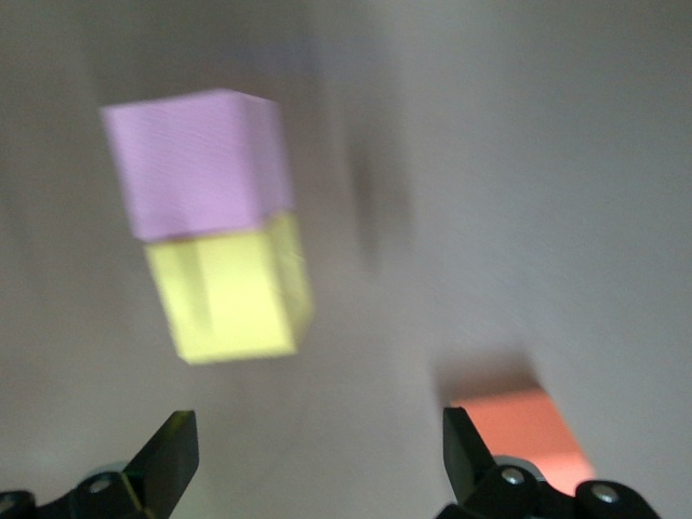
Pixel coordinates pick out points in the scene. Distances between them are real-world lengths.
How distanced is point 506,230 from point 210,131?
166 mm

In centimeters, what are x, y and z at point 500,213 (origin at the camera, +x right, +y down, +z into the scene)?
(8.6, -2.7, 23.8)

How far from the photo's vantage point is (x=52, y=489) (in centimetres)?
33.6

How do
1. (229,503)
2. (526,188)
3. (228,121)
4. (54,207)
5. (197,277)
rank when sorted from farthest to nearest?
1. (229,503)
2. (54,207)
3. (526,188)
4. (197,277)
5. (228,121)

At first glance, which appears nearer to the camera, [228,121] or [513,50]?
[228,121]

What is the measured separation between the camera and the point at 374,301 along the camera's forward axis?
0.26 metres

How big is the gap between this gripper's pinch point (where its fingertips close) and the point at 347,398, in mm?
123

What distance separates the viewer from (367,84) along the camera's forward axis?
0.746 ft

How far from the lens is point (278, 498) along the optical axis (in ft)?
1.02

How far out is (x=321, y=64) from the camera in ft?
0.74

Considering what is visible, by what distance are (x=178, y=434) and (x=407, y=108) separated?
0.621 feet

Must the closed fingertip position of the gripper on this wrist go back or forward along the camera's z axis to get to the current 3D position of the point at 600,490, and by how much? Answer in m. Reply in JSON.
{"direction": "back", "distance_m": 0.068}

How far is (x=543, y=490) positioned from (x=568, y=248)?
0.561 feet

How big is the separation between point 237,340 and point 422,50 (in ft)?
0.58

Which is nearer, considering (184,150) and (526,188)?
(184,150)

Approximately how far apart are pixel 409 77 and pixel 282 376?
0.663 feet

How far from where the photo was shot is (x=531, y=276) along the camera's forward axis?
9.66 inches

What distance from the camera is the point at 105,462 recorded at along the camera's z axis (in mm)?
321

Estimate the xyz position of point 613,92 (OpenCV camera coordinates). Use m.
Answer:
(0.138, -0.088, 0.215)

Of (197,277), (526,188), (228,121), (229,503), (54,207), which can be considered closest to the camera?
(228,121)

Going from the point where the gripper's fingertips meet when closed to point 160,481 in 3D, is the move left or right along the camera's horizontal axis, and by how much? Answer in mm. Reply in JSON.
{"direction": "left", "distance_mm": 43}

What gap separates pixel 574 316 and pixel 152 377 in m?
0.28

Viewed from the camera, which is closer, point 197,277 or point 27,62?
point 197,277

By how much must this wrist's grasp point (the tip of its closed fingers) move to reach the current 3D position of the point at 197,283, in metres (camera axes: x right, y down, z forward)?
(-0.062, -0.049, 0.038)

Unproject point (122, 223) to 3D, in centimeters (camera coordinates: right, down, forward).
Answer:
(-14.4, -2.4, 26.5)

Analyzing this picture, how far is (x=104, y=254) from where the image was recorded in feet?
0.89

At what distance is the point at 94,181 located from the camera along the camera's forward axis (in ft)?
0.85
